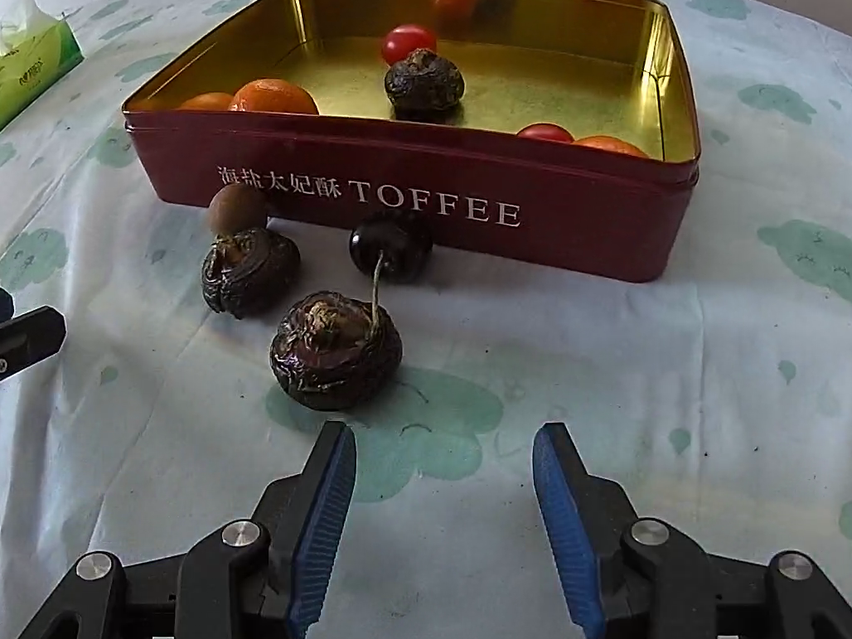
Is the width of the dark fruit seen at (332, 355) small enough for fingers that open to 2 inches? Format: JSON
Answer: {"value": true}
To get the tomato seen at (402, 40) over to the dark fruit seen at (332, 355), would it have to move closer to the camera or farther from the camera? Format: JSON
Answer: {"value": "closer"}
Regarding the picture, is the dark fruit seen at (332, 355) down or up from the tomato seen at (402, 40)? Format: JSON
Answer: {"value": "down"}
